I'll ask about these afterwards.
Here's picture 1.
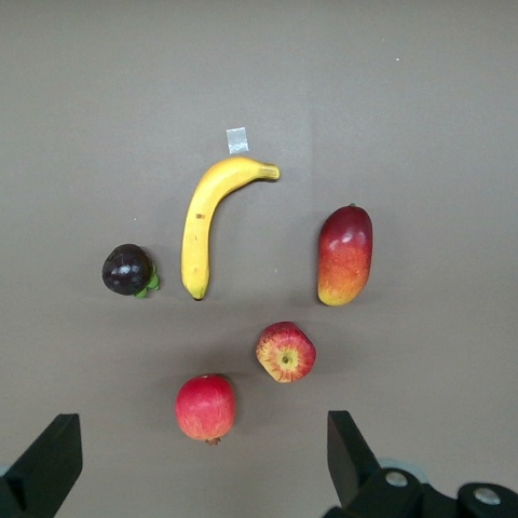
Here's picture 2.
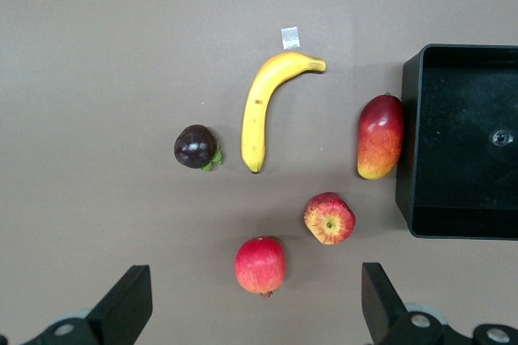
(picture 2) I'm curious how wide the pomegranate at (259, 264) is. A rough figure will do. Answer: 7 cm wide.
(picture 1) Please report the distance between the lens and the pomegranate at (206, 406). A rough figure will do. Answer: 50 cm from the camera.
